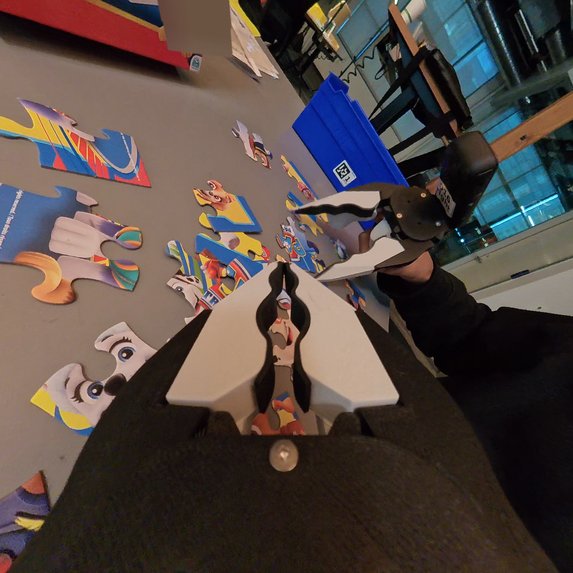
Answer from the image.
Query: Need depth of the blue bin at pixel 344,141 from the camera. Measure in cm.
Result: Around 45.2 centimetres.
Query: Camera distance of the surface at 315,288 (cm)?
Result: Around 10.9 centimetres.
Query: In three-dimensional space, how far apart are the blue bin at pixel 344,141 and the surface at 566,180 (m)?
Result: Around 5.803 metres.
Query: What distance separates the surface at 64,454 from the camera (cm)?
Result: Around 9.3 centimetres.
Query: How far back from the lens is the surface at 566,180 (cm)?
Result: Around 393.1 centimetres.
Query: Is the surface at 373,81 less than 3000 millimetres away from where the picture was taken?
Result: No.
